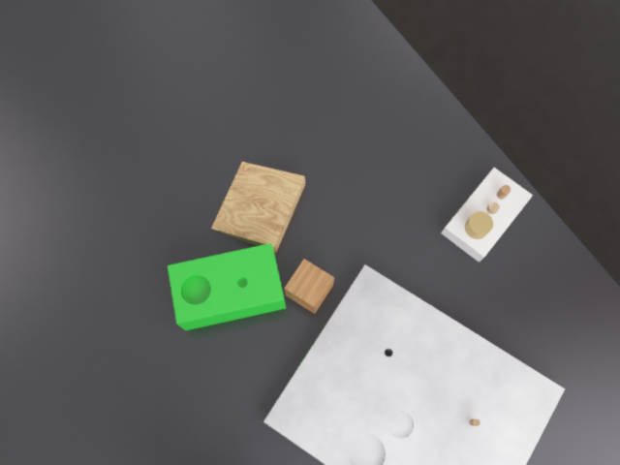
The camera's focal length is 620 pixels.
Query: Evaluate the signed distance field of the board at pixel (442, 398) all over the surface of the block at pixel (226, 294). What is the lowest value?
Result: 0.043 m
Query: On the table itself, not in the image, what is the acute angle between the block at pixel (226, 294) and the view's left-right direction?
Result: 13 degrees
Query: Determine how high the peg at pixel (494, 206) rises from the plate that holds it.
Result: 0.008 m
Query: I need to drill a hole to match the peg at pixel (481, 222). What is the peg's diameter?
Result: 0.024 m
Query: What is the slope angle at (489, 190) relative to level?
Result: 0 degrees
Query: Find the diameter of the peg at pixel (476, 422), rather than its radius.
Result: 0.006 m
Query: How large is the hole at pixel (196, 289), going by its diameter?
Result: 0.028 m
